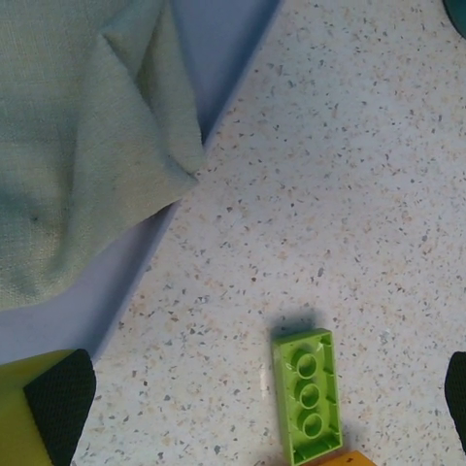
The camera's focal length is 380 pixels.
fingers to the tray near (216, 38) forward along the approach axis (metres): 0.138
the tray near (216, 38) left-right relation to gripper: left
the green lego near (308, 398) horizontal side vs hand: right
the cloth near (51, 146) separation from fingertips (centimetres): 10.5
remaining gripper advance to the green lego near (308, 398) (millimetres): 68
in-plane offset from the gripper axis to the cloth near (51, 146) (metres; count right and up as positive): -0.076, 0.040
